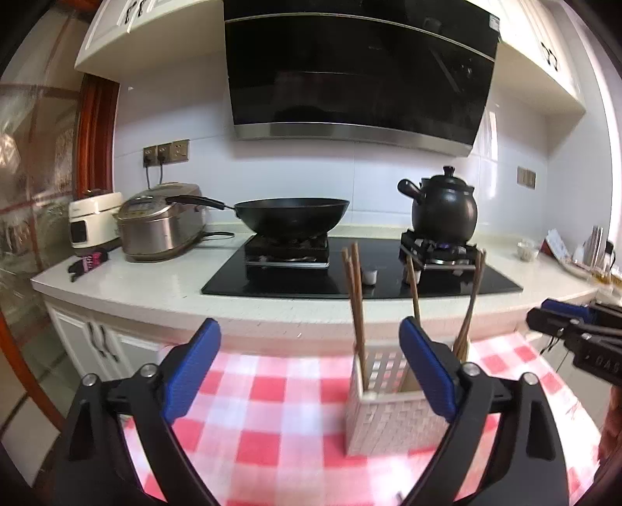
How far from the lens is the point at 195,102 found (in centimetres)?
77.3

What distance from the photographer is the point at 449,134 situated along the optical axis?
69.1 centimetres

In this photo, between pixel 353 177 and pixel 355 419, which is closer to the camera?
pixel 355 419

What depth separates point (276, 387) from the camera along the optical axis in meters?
0.349

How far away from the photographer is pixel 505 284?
18.77 inches

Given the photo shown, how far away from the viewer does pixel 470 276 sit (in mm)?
540

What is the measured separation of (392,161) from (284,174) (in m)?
0.428

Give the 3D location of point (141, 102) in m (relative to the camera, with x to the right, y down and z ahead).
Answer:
(-0.799, -0.730, 0.748)

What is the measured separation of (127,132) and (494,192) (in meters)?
1.798

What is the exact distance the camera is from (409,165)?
0.859 m

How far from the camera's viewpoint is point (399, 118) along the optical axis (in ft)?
2.221

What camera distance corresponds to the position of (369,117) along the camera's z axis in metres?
0.684

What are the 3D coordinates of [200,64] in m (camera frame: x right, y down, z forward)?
(-0.477, -0.834, 0.709)

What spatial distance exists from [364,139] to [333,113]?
0.145m

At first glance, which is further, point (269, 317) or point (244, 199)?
point (244, 199)

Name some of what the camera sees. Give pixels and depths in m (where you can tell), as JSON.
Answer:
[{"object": "red-and-white checked tablecloth", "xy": [268, 393], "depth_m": 0.336}, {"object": "black glass hob", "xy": [362, 273]}, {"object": "white lattice utensil holder", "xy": [393, 401], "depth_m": 0.175}, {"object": "pale countertop", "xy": [156, 288], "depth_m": 0.457}, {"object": "black clay pot", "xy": [443, 206], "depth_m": 0.559}, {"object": "steel rice cooker", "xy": [163, 226], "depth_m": 0.587}]

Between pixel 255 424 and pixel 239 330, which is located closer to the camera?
pixel 255 424

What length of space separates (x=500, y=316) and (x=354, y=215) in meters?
0.659
